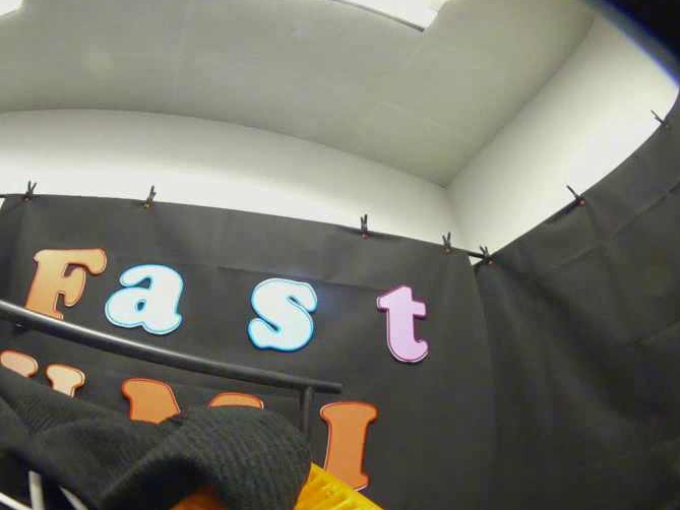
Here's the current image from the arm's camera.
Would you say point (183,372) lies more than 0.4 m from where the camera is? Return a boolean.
true

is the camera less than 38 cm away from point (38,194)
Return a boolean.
false

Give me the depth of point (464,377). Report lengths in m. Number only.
0.979

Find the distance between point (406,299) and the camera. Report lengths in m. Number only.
1.103

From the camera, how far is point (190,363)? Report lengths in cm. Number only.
28.5

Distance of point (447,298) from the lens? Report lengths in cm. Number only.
116.2

